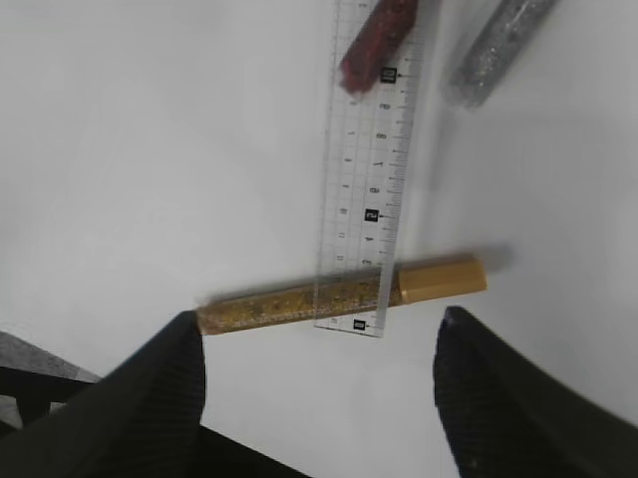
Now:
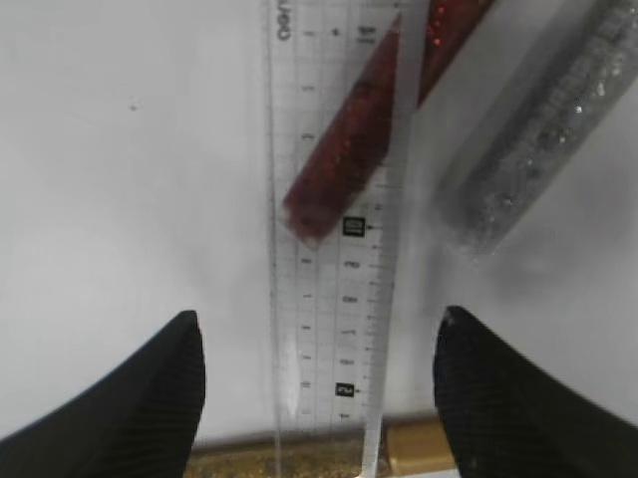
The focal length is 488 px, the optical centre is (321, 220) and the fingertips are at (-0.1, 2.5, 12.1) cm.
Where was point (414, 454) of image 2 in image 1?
[420, 285]
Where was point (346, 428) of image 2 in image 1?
[370, 253]
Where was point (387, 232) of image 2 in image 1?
[412, 79]
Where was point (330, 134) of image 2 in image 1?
[377, 5]
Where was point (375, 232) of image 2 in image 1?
[403, 79]
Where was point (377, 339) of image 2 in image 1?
[398, 169]
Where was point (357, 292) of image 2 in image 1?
[387, 129]
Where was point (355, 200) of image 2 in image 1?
[390, 57]
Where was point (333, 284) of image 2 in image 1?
[370, 123]
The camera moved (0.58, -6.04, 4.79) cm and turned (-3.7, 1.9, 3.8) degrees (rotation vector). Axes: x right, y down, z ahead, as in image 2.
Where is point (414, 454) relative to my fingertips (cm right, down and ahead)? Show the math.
Same point in image 1: (420, 285)
Lens distortion: small
Corrected for the turn = (420, 285) rotated by (3.7, -1.9, -3.8) degrees = (406, 247)
Shift in y = 247 - 454 = -207 px
Pixels from centre = 247 - 220 = 27 px
Depth = (focal length * move down - pixels from centre * move ahead) / shift = (488 * (-6.04) - 27 * 4.79) / (-207) = (-2947.52 - 129.33) / (-207) = -3076.85 / (-207) = 14.9 cm
Right of the camera = (x - centre x) * depth / focal length = (414 - 321) * 14.9 / 488 = 2.8 cm
Down from the camera = (y - centre y) * depth / focal length = (454 - 220) * 14.9 / 488 = 7.1 cm
Offset = (right, down, depth) - fingertips = (2.8, 7.1, 14.9) - (-0.1, 2.5, 12.1) = (2.9, 4.6, 2.8) cm
Would closing now pinch that exact spot? no
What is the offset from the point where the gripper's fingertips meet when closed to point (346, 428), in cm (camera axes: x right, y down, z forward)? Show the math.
Same point in image 1: (370, 253)
Lens distortion: small
Corrected for the turn = (370, 253) rotated by (3.7, -1.9, -3.8) degrees = (355, 219)
Shift in y = 219 - 428 = -209 px
Pixels from centre = 219 - 220 = -1 px
Depth = (focal length * move down - pixels from centre * move ahead) / shift = (488 * (-6.04) - (-1) * 4.79) / (-209) = (-2947.52 - (-4.79)) / (-209) = -2942.73 / (-209) = 14.1 cm
Right of the camera = (x - centre x) * depth / focal length = (346 - 321) * 14.1 / 488 = 0.7 cm
Down from the camera = (y - centre y) * depth / focal length = (428 - 220) * 14.1 / 488 = 6.0 cm
Offset = (right, down, depth) - fingertips = (0.7, 6.0, 14.1) - (-0.1, 2.5, 12.1) = (0.8, 3.5, 2.0) cm
Would closing now pinch that exact spot? no
